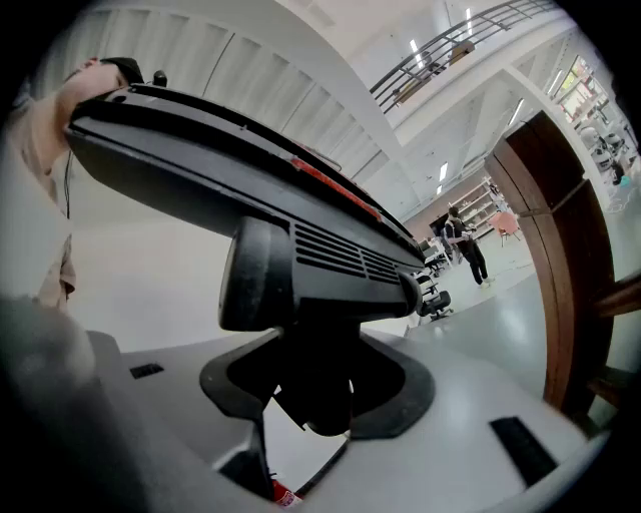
Question: Please report the distance between the lens and the surface at 279,117. Report lengths in meters.
Answer: 1.07 m

Question: Along the viewing direction, how far away is the surface at 348,130 in meters?
Answer: 1.45 m

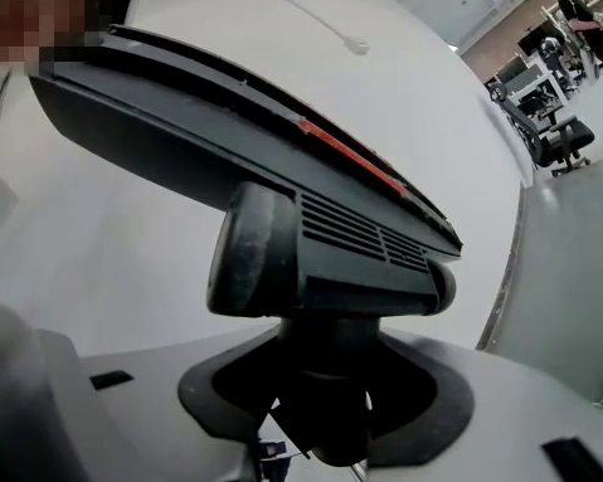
Question: Please report the distance between the lens and the surface at 490,176. Report lengths in meters.
Answer: 0.70 m

Question: Along the viewing direction, how far away is the surface at 497,325 in meters?
Answer: 0.51 m

